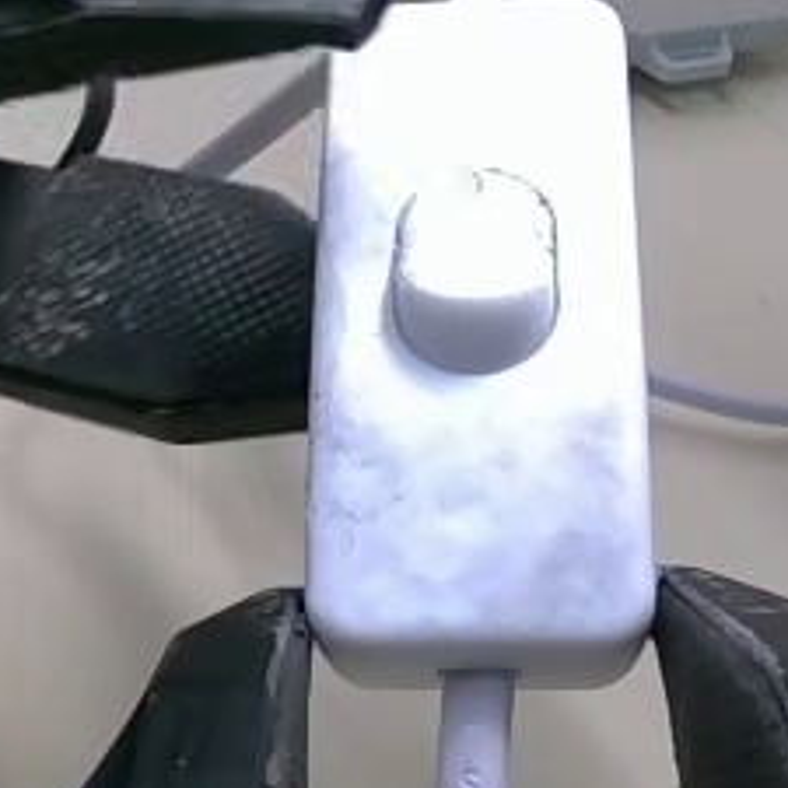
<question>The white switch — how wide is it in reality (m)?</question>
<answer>0.025 m</answer>
